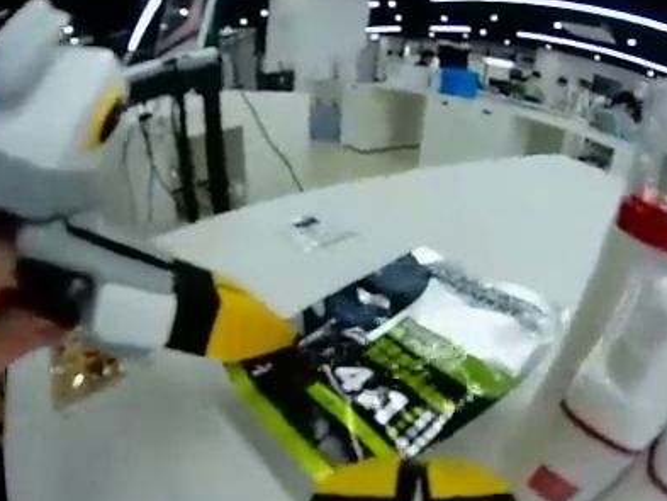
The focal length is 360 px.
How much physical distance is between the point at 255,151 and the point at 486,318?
188.0 centimetres

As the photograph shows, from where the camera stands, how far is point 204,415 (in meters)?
0.17

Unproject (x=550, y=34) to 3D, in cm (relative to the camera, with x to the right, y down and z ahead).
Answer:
(277.9, -325.4, 370.4)

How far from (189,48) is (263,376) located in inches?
17.40

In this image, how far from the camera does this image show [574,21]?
320.8cm

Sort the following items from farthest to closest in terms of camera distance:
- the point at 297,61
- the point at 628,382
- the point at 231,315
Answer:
the point at 297,61
the point at 231,315
the point at 628,382

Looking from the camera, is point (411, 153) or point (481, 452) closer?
point (481, 452)

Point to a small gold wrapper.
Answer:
(80, 374)

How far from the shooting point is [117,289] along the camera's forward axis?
4.22 inches

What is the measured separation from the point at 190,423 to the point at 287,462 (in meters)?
0.06

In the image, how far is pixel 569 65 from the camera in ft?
12.37

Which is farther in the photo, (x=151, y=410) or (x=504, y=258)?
(x=504, y=258)

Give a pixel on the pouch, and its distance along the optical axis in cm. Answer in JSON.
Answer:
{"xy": [397, 364], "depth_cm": 15.4}

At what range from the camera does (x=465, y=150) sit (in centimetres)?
245.7

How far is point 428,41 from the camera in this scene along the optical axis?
182.73 inches

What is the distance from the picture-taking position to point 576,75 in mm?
3763

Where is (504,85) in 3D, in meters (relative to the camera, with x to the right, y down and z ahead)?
(2.115, -2.296, 4.004)

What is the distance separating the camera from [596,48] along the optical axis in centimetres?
334.5

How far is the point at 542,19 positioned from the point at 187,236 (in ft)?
18.11
